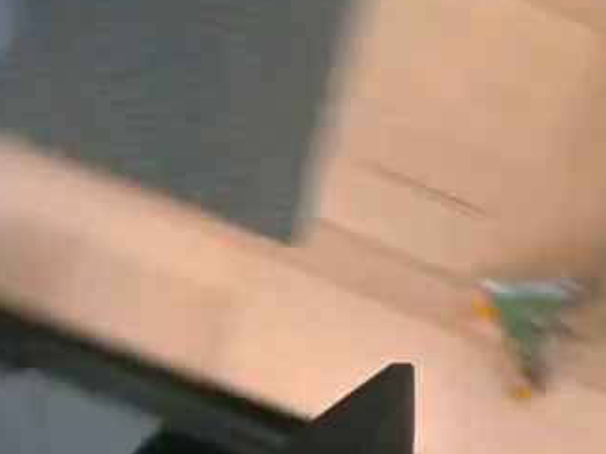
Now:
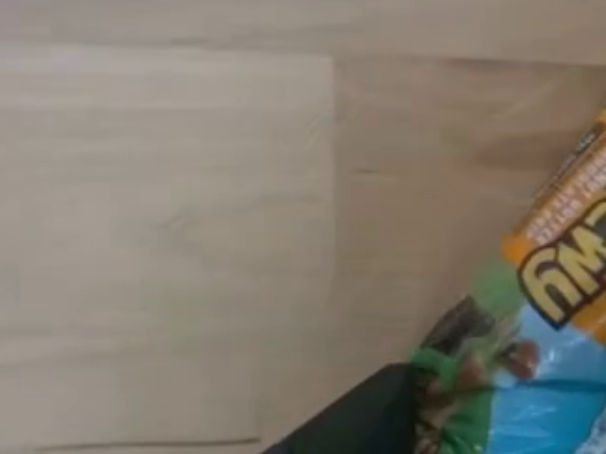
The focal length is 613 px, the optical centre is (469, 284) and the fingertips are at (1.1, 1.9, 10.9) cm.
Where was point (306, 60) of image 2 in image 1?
[585, 32]
